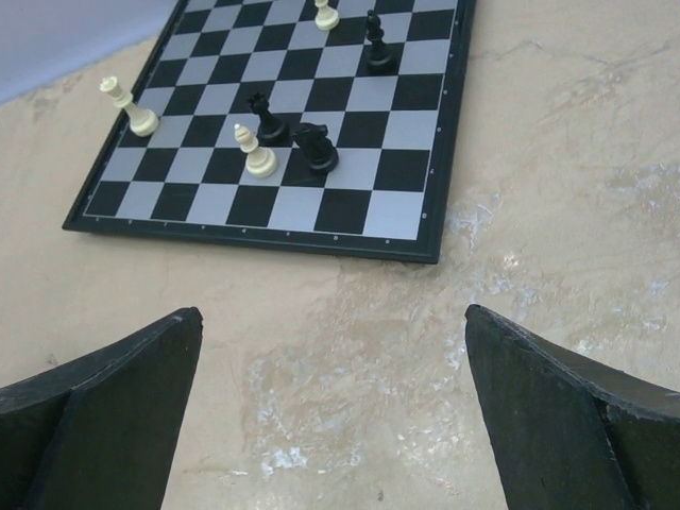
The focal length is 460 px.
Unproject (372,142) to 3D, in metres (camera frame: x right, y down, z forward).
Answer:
(0.023, -0.082, 0.339)

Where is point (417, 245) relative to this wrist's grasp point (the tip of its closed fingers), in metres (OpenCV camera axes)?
(0.053, -0.034, 0.145)

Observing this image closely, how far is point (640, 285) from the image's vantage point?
0.880 feet

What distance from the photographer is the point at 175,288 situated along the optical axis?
35.3cm

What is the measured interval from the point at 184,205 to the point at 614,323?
1.004ft

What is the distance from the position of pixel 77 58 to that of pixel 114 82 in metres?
0.244

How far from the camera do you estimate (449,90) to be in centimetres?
34.3

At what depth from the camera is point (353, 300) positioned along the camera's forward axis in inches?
12.24

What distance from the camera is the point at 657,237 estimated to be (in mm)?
278

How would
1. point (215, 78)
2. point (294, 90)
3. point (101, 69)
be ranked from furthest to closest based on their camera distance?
point (101, 69)
point (215, 78)
point (294, 90)

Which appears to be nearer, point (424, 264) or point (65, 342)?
point (424, 264)

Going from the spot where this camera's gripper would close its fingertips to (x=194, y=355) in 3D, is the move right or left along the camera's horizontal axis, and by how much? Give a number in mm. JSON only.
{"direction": "left", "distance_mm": 41}

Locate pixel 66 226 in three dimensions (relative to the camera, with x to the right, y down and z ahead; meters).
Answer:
(-0.233, -0.024, 0.386)

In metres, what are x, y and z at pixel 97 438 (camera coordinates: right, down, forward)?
(-0.045, 0.034, 0.084)

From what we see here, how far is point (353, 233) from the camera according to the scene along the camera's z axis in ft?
1.015

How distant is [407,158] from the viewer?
325mm

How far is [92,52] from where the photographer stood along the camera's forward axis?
548mm

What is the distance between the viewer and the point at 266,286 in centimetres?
33.3

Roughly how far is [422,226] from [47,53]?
522mm

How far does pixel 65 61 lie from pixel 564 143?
1.845 ft

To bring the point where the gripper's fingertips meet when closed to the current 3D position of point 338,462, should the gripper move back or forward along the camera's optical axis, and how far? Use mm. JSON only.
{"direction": "forward", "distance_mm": 120}

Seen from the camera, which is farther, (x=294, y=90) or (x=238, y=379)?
(x=294, y=90)

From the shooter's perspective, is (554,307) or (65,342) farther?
(65,342)

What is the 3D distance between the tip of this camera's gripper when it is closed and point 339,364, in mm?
152

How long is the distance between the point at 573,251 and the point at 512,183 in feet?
0.205

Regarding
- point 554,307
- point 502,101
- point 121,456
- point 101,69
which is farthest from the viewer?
point 101,69

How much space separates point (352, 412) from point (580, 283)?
6.22 inches
